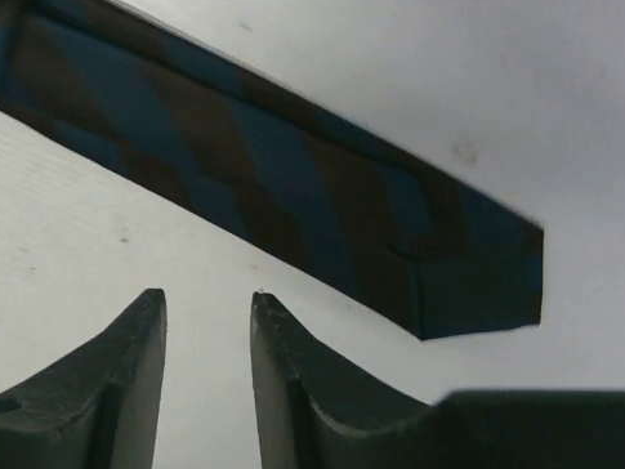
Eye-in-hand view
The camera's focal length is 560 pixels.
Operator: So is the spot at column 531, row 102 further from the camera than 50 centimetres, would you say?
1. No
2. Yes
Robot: 1
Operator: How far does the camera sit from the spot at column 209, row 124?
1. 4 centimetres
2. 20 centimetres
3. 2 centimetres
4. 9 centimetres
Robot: 2
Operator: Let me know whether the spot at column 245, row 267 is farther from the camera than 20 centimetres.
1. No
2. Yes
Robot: 2
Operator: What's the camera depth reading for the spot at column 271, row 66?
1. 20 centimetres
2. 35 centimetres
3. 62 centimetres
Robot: 1
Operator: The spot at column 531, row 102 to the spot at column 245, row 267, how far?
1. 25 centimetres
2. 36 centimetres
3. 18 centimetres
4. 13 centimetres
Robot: 4
